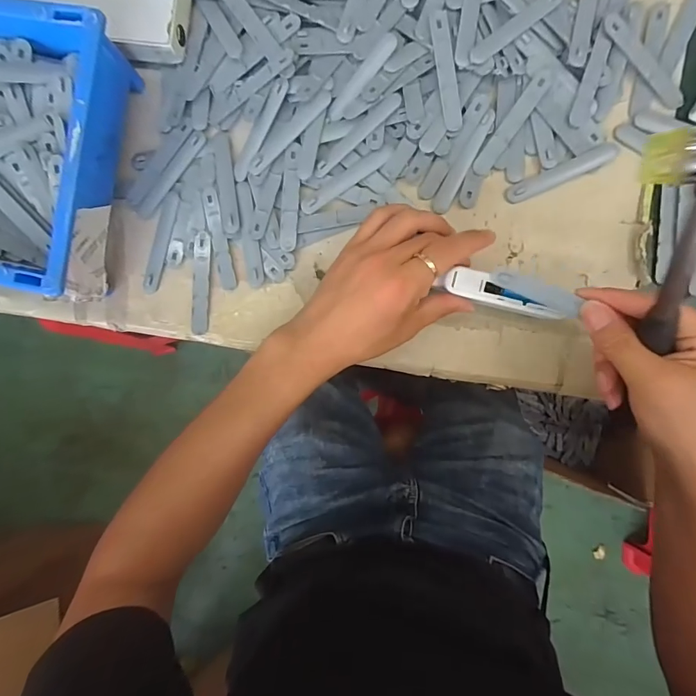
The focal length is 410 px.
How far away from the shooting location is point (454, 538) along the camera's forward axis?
476 millimetres

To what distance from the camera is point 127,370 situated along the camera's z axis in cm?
111.5

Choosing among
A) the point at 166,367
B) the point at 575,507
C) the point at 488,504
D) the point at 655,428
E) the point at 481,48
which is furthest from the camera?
the point at 166,367

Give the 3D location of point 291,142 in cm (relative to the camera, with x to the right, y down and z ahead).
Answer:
(-5.1, -18.4, 36.4)

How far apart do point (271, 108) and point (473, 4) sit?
0.626 feet

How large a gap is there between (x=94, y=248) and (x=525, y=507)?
550 mm

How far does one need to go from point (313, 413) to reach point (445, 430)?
19.1 cm

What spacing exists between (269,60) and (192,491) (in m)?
0.367

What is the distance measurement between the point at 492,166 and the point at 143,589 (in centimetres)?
44.4

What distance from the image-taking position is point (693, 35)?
0.345m

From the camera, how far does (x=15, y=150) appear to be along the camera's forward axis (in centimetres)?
32.3

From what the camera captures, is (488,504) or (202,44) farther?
(488,504)

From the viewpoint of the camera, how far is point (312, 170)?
0.364 m

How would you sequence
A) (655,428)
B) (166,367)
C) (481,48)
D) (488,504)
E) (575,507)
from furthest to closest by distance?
(166,367) > (575,507) > (488,504) > (481,48) > (655,428)

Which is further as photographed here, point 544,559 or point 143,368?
point 143,368

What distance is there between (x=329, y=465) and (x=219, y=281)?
27.7 cm

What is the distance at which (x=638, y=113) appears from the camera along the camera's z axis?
34.9 centimetres

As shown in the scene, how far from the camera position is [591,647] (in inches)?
39.39

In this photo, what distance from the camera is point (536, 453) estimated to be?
547 mm

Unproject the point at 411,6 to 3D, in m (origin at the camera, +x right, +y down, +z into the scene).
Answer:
(0.054, -0.290, 0.346)

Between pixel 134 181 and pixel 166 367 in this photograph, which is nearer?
pixel 134 181

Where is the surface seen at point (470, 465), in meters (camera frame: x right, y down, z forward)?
(0.155, 0.149, 0.517)

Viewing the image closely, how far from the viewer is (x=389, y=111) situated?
0.353m
